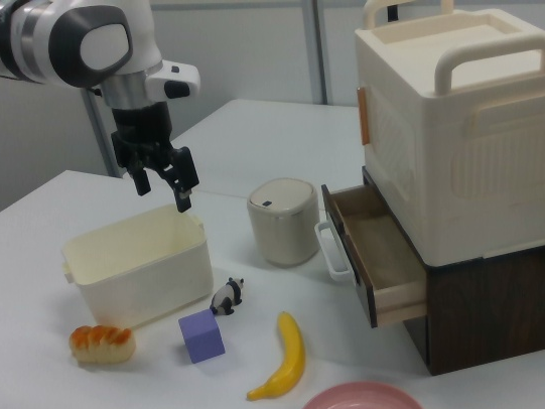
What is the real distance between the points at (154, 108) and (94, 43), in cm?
14.9
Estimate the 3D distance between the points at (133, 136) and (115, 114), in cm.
3.7
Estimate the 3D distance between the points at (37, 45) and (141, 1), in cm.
14.5
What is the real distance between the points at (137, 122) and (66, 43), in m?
0.165
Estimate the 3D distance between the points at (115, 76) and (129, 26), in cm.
6.6
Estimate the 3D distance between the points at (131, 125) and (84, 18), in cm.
17.1
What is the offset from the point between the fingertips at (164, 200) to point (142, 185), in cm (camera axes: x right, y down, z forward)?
-3.7, -2.4, 1.3
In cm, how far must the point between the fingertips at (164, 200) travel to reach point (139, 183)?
4.9
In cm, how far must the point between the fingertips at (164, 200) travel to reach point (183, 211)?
5.0
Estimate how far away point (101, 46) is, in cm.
69.8
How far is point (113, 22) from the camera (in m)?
0.703
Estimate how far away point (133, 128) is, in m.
0.825
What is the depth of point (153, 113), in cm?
82.3
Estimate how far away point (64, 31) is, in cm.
66.8
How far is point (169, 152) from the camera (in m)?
0.852
